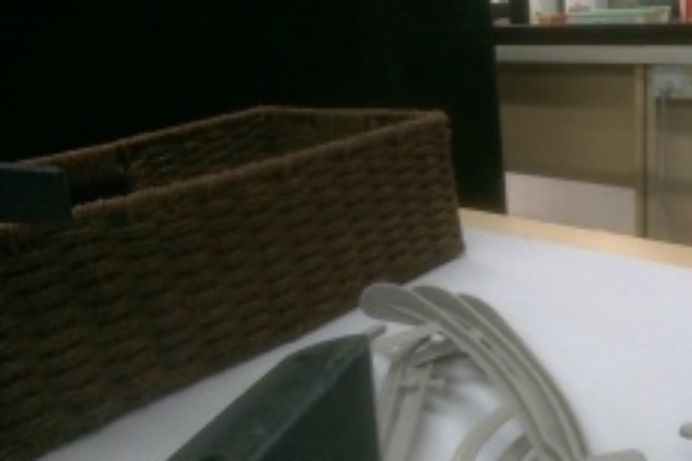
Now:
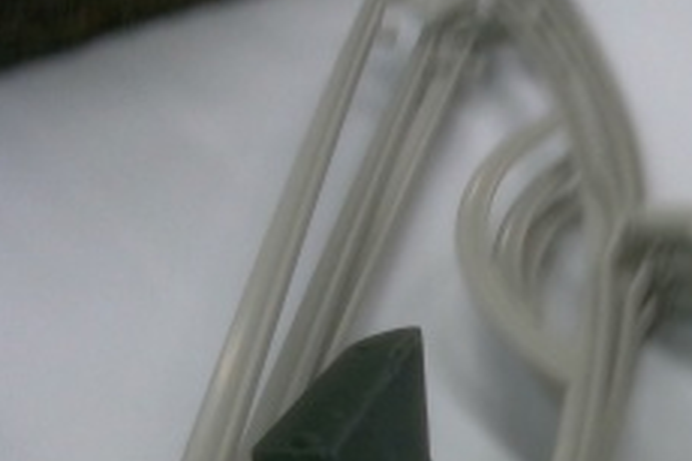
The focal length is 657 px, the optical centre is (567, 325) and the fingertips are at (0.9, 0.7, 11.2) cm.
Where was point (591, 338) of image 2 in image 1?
out of view
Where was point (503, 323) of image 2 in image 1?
out of view
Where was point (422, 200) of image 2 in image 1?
out of view
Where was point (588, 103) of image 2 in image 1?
[533, 393]
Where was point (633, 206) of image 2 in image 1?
out of view
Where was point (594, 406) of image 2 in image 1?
out of view
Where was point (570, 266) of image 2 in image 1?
out of view
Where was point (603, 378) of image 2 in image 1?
out of view
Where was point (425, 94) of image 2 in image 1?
[400, 410]
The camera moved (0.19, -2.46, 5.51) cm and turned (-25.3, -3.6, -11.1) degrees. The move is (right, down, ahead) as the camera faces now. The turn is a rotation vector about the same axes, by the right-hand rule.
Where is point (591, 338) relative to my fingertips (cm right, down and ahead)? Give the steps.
Same point in image 1: out of view, so can't triangulate
Estimated depth ≈ 20.5 cm
Right of the camera = (x − centre x) × depth ÷ focal length = (591 − 567) × 20.5 ÷ 657 = 0.7 cm
Down from the camera = (y − centre y) × depth ÷ focal length = (338 − 325) × 20.5 ÷ 657 = 0.4 cm
Offset = (right, down, depth) − fingertips = (0.7, 0.4, 20.5) − (0.9, 0.7, 11.2) = (-0.2, -0.3, 9.3) cm
Would closing now pinch that exact spot? no
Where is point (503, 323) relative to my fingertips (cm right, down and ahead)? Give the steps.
Same point in image 1: out of view, so can't triangulate
Estimated depth ≈ 20.5 cm
Right of the camera = (x − centre x) × depth ÷ focal length = (503 − 567) × 20.5 ÷ 657 = -2.0 cm
Down from the camera = (y − centre y) × depth ÷ focal length = (323 − 325) × 20.5 ÷ 657 = -0.1 cm
Offset = (right, down, depth) − fingertips = (-2.0, -0.1, 20.5) − (0.9, 0.7, 11.2) = (-2.9, -0.8, 9.3) cm
Would closing now pinch that exact spot? no
